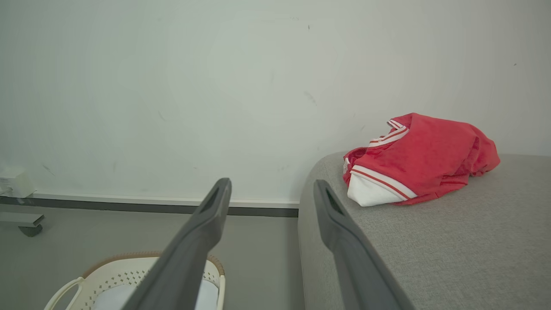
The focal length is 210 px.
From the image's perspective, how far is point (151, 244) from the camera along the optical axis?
66.7cm

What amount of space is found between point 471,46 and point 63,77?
43.01 inches

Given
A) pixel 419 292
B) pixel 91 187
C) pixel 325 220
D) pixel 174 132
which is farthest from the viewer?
pixel 91 187

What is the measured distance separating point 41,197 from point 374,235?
1.130m

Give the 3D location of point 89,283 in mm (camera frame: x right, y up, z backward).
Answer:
(-388, -235, -417)

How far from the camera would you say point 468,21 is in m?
0.467

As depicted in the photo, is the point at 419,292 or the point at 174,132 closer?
the point at 419,292

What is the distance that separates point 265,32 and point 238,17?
0.071m

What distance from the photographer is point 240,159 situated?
0.679 metres

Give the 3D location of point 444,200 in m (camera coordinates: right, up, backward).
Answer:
(0.254, -0.044, -0.304)

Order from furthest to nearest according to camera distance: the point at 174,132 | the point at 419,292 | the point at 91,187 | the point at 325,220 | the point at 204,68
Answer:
the point at 91,187, the point at 174,132, the point at 204,68, the point at 419,292, the point at 325,220

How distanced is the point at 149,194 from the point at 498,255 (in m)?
0.892

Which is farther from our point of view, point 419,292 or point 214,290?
point 214,290

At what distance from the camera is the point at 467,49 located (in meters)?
0.498

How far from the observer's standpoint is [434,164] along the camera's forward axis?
29.4 cm

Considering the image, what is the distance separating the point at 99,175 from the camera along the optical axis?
721 millimetres

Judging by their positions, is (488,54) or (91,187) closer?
(488,54)

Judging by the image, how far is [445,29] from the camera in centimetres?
48.0

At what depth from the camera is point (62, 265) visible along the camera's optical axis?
0.586 metres

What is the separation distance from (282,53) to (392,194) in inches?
16.80

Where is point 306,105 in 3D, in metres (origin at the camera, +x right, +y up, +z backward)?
(0.090, 0.186, -0.587)

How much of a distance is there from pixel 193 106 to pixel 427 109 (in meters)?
0.664

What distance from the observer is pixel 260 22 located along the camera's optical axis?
1.607 ft
